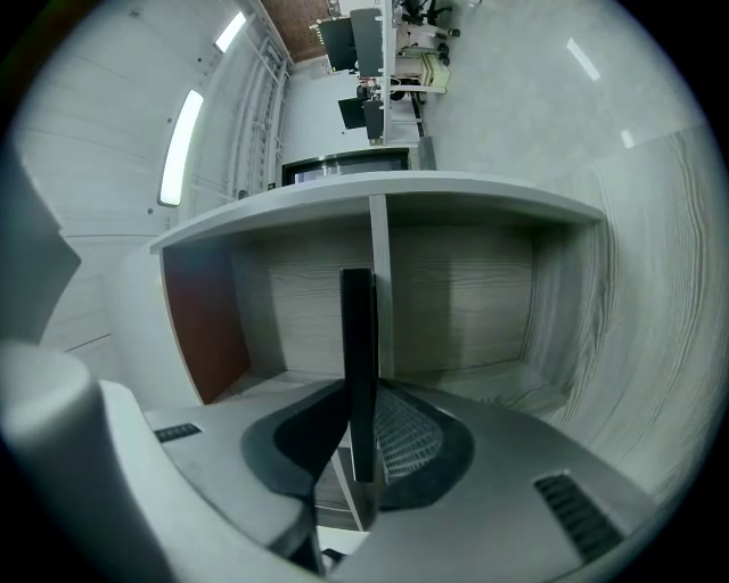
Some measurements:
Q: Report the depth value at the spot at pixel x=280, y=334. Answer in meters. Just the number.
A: 0.288
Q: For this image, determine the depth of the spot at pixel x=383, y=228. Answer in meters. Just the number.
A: 0.119
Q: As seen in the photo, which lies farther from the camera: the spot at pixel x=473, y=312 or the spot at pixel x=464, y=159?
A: spot at pixel x=464, y=159
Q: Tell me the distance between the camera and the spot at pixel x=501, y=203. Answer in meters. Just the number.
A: 0.131
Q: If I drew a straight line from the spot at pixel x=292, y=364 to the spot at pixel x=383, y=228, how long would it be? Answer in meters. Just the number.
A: 0.297
